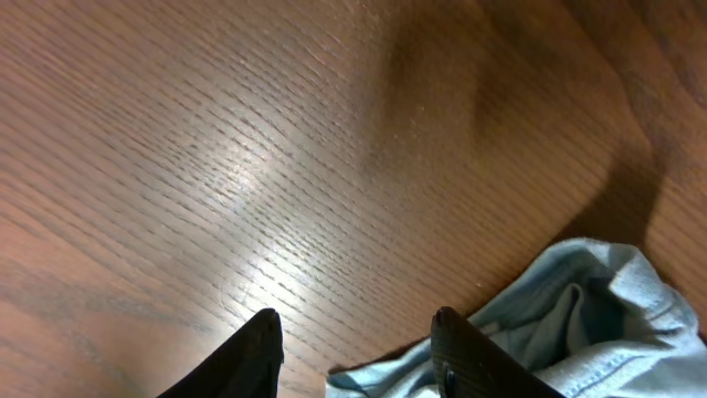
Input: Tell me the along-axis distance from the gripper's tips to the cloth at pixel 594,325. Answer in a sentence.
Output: Moving straight along its axis, the tool tip reaches the level of the cloth at pixel 594,325 after 45 mm.
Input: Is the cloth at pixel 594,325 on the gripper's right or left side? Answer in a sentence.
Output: Relative to the gripper, the cloth at pixel 594,325 is on the right.
